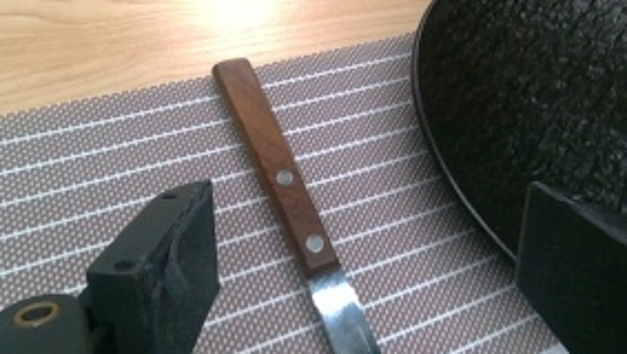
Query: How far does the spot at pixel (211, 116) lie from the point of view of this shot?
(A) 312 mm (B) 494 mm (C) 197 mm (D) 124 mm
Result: C
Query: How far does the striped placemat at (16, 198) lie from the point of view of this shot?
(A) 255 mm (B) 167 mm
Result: B
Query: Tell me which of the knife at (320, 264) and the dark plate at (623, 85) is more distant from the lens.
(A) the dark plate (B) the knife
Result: A
